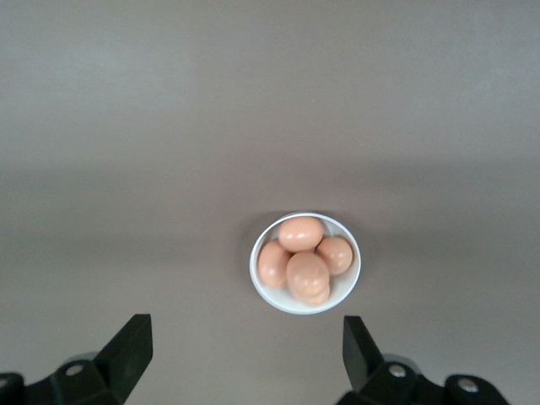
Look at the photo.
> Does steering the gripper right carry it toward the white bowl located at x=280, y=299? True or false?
true
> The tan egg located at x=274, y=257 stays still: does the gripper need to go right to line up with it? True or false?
true
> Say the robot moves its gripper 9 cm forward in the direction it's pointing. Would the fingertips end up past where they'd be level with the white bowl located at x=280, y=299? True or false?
false
